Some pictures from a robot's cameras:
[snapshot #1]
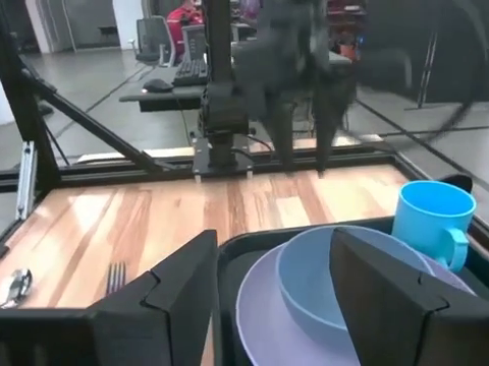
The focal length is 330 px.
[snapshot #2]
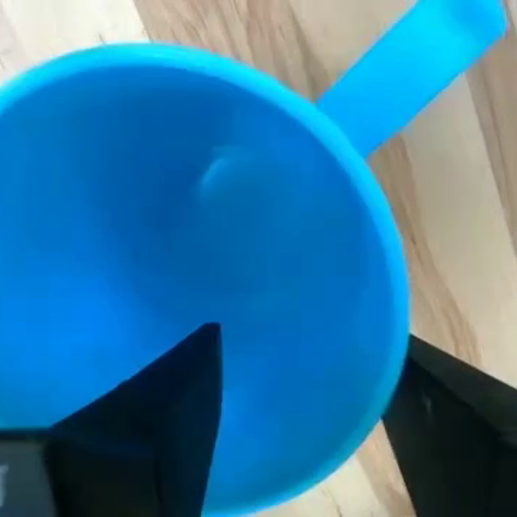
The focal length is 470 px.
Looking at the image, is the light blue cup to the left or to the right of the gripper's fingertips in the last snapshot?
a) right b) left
b

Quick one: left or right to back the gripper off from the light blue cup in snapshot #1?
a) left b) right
a

